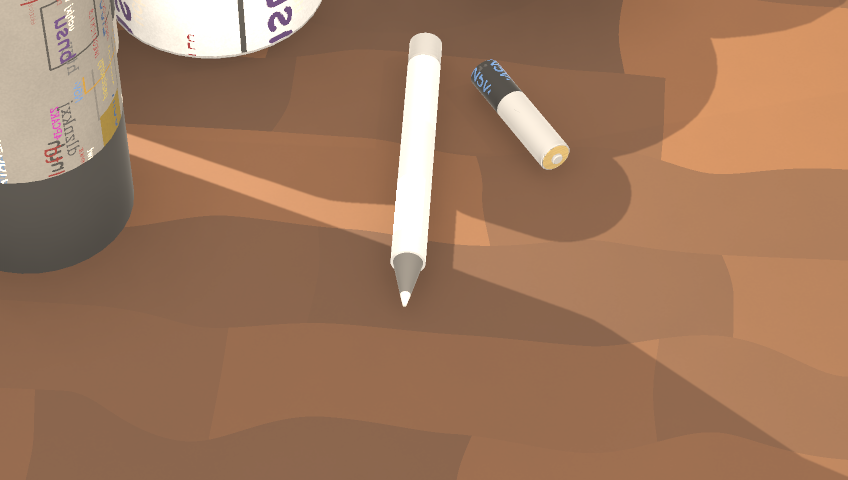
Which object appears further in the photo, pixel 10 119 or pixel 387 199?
pixel 387 199

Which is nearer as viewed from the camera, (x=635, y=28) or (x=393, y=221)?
(x=393, y=221)

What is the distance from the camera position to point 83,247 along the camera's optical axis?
739 millimetres

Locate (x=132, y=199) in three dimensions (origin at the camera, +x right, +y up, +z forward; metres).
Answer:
(-0.090, 0.013, 0.757)

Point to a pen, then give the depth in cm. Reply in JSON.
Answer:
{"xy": [416, 162], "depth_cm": 75.7}

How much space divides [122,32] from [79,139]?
0.361ft

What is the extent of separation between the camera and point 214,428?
70.1cm

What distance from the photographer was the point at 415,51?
0.791 meters

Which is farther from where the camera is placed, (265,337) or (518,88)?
(518,88)

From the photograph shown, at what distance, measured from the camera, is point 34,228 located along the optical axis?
2.380 ft

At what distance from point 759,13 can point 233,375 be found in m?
0.228

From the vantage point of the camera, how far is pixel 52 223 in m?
0.726

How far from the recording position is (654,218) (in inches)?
29.74

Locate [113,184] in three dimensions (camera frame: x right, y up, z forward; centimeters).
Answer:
(-9.3, 1.7, 73.5)

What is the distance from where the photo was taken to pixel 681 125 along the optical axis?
782mm

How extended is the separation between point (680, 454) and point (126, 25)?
0.789 ft

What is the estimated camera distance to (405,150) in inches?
29.99

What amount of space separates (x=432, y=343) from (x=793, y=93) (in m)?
0.157
